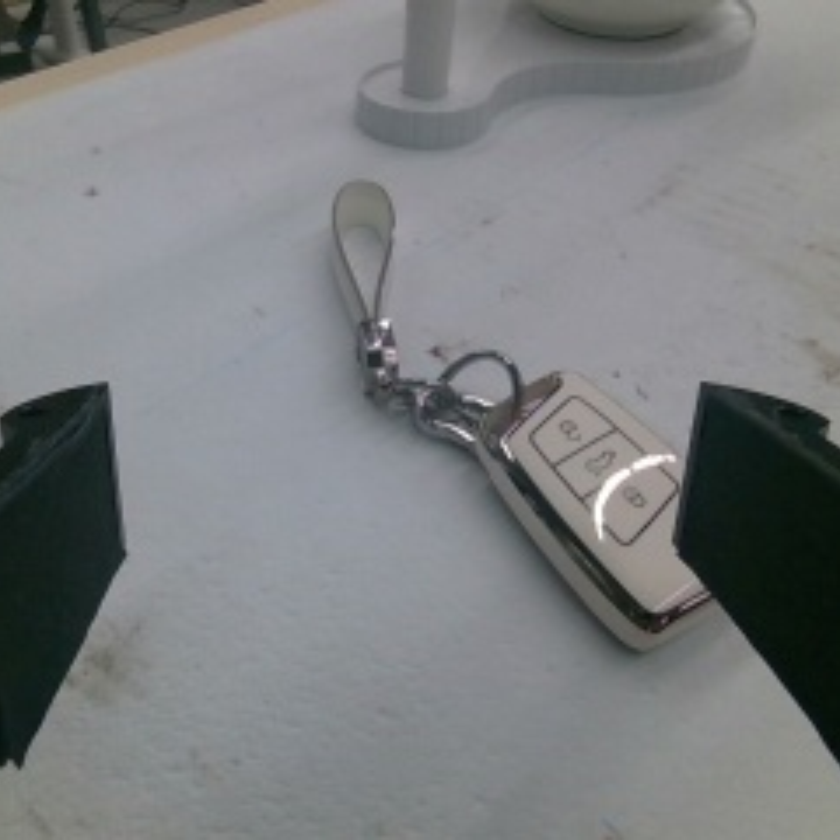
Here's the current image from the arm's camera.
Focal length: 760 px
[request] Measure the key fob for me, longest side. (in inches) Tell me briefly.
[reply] around 2.5 inches
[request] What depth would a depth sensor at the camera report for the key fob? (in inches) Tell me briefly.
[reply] Around 6.7 inches.
